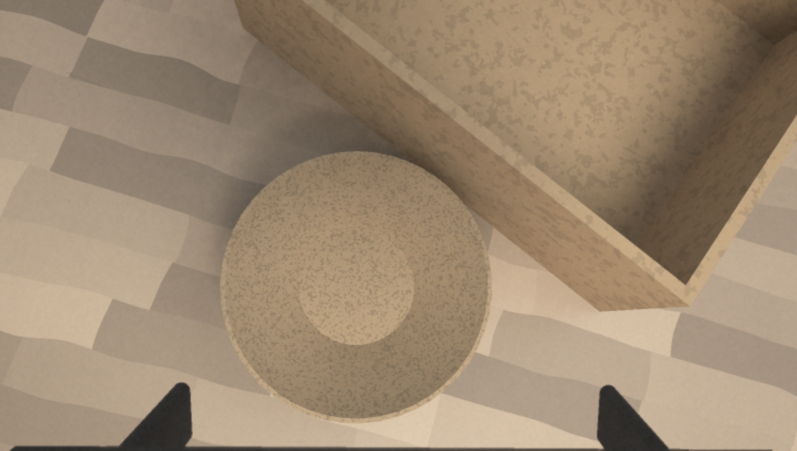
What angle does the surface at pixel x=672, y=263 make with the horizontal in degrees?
90
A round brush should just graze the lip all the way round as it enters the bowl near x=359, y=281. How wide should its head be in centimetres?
9.1
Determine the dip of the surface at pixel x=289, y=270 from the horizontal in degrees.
43
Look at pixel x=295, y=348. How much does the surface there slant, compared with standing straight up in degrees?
47
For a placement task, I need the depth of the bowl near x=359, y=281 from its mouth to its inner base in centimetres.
2.3
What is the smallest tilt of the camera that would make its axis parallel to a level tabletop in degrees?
78
